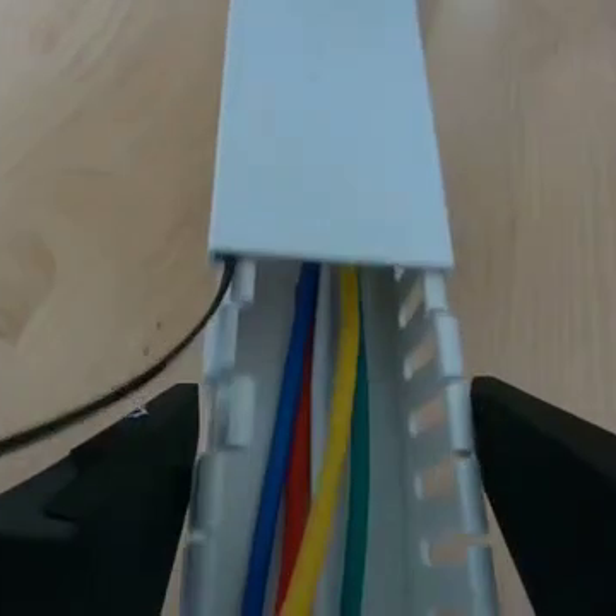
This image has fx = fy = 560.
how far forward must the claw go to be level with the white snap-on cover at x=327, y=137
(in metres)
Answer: 0.022m
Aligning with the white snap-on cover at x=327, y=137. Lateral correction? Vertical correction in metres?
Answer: Left by 0.000m, up by 0.050m
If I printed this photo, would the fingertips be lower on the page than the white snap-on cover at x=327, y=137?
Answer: Yes
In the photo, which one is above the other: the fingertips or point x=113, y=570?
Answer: The fingertips
